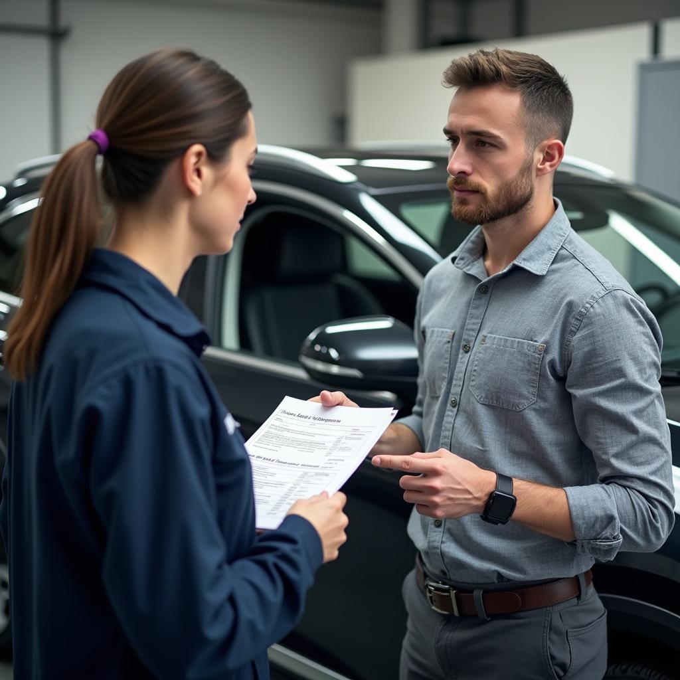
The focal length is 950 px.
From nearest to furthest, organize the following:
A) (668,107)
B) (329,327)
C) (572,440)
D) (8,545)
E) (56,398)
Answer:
(56,398)
(8,545)
(572,440)
(329,327)
(668,107)

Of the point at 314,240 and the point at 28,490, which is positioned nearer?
the point at 28,490

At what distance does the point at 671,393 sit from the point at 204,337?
1.16 meters

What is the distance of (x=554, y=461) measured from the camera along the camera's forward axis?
4.98 feet

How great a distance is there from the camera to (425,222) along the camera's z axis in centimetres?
235

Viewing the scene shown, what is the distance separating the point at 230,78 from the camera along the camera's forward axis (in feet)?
3.77

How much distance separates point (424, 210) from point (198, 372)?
144 centimetres

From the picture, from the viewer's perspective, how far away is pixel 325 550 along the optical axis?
3.79 feet

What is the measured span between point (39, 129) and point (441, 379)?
840 centimetres

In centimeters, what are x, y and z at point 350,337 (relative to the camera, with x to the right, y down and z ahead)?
(2, 0, 201)

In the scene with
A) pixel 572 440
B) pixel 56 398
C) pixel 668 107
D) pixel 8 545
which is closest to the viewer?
pixel 56 398

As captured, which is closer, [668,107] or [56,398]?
[56,398]

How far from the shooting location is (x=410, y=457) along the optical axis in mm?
1415

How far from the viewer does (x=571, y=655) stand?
5.17 feet

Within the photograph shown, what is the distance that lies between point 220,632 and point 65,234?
48cm

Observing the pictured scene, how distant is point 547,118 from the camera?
1.61 meters

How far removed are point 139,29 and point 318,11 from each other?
2102mm

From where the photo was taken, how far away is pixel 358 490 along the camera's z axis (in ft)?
6.75

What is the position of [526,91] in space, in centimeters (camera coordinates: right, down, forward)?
(31, -42, 159)

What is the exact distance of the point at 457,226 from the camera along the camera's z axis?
2.35m

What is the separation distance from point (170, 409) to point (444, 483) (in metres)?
0.56

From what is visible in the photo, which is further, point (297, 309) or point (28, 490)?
point (297, 309)

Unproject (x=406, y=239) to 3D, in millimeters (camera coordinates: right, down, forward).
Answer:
(155, -234, 2213)
